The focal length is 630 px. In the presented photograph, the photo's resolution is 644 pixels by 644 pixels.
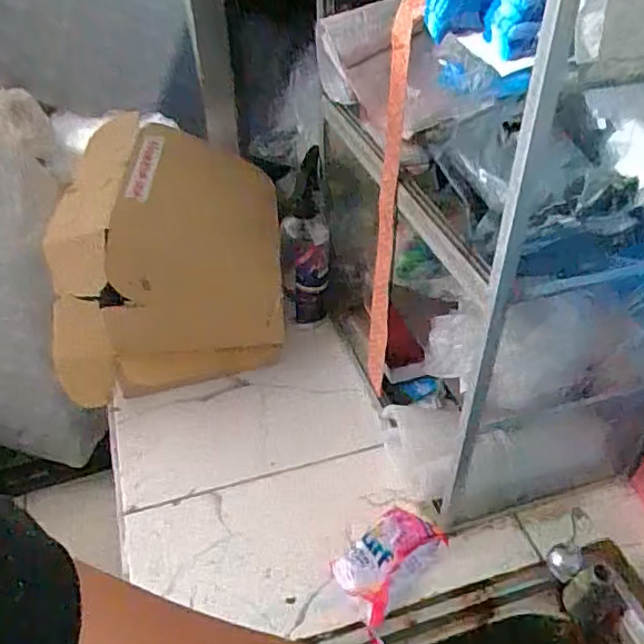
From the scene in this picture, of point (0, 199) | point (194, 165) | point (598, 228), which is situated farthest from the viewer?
point (0, 199)

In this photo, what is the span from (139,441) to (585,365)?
49.9 centimetres

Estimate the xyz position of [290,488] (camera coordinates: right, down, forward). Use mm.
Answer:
(-35, 187, 696)

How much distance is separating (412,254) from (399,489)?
0.846 feet

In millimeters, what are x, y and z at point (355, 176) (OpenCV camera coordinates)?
(42, -182, 785)

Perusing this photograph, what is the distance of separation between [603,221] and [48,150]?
115.8 cm

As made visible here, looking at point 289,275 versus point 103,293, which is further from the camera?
point 289,275

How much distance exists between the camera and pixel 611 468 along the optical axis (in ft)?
2.223

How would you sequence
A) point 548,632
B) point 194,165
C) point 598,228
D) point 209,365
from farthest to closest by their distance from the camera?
point 194,165 > point 209,365 > point 548,632 > point 598,228

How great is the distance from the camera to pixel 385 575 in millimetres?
589

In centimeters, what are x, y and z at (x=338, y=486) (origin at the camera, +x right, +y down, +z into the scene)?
(1.9, 18.4, 69.6)

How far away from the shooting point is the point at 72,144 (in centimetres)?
158.4

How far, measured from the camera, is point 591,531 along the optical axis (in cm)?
63.7

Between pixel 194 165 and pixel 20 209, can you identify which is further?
pixel 20 209

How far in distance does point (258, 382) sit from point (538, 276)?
1.468ft

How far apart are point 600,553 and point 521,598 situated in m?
0.096

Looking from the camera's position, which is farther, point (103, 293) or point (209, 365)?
point (209, 365)

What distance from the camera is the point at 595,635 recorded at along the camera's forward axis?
0.580 meters

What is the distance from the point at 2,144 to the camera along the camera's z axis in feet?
4.050

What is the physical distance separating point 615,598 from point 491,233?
0.386 meters

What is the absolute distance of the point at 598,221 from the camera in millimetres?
443

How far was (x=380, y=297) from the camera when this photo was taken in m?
0.669

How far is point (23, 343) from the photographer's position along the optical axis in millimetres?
1336
